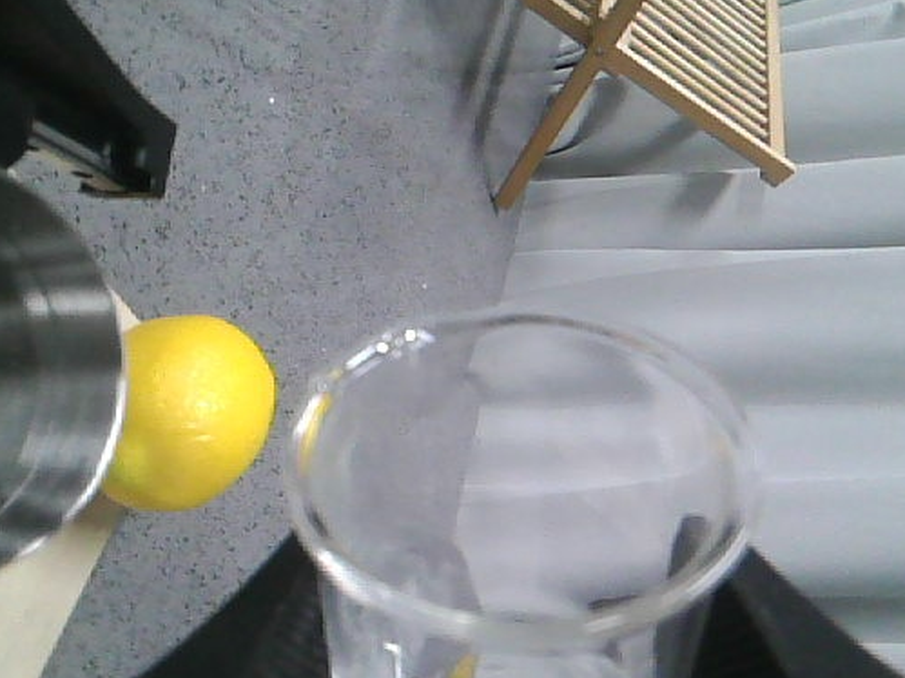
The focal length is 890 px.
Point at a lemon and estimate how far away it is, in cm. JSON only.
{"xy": [202, 388], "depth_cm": 29.8}
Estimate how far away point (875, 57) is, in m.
0.89
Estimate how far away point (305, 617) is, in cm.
9.2
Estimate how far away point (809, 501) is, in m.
0.61
